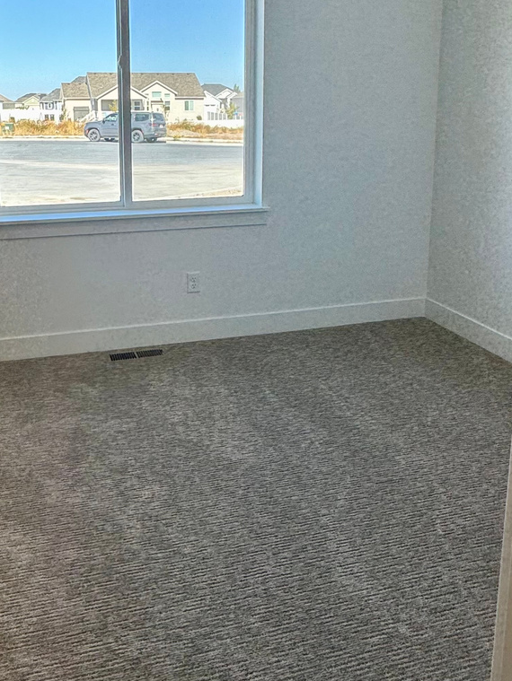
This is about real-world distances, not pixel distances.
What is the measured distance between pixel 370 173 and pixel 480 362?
1.21 m

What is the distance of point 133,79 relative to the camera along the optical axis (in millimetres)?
3047

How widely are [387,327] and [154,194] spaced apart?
1640 millimetres

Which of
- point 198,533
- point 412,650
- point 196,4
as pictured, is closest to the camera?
point 412,650

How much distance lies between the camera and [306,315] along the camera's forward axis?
3794 mm

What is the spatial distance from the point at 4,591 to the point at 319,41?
2962 millimetres

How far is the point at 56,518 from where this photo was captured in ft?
7.04

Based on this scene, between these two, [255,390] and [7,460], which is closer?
[7,460]

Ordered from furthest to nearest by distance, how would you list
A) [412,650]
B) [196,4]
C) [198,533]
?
[196,4] > [198,533] > [412,650]

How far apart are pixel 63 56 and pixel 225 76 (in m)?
0.91

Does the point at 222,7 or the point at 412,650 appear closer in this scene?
the point at 412,650

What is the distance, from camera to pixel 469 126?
3421 millimetres

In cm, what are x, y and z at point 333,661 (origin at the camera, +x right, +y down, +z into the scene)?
(17, 76, 173)

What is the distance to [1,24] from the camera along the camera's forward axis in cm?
273

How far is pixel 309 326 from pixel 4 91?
2236 mm

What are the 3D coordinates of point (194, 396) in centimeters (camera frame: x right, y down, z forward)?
(-31, 24, 298)

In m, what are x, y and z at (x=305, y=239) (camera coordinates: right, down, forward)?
(0.29, -0.62, 3.63)

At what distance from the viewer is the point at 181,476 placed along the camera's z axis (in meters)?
2.41

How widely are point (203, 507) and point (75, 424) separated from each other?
77 cm

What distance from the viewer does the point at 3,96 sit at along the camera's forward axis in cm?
289

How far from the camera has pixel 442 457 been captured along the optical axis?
8.59 feet

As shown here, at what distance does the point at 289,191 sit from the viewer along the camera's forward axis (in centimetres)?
349

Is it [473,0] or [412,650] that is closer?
[412,650]
